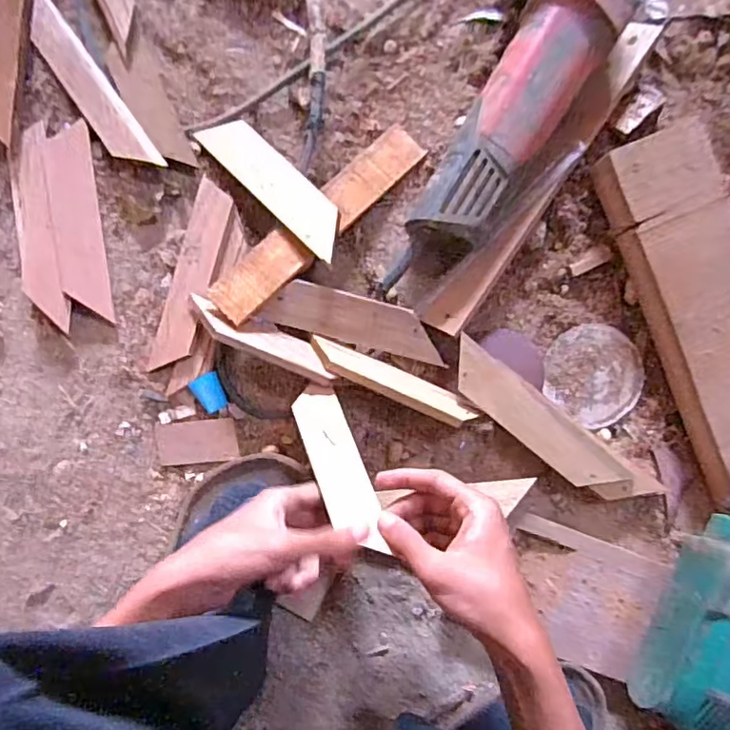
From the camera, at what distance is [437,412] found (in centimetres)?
45.3

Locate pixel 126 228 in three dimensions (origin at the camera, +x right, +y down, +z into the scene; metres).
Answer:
(-0.198, -0.105, 0.503)

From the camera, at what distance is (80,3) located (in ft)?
1.718

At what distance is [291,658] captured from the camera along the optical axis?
461 millimetres

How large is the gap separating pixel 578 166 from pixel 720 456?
0.823 feet

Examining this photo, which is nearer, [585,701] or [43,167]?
[585,701]

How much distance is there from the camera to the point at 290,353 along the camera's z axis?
1.503 ft

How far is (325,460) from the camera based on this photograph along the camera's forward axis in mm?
418

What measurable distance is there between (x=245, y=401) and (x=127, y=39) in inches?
11.70

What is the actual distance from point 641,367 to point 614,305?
0.181 feet

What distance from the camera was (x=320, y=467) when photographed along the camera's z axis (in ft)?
1.360

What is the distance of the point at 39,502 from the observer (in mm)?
469

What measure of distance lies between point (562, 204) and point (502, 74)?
0.337ft

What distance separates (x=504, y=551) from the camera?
0.339 metres

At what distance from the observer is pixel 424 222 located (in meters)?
0.457

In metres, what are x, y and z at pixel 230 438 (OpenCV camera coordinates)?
(-0.112, 0.064, 0.474)

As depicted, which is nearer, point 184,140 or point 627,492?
point 627,492

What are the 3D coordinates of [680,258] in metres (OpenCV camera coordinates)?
(0.236, -0.073, 0.470)

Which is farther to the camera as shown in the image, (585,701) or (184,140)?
(184,140)

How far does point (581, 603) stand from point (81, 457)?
43.3 cm

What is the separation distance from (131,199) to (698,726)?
1.949 feet
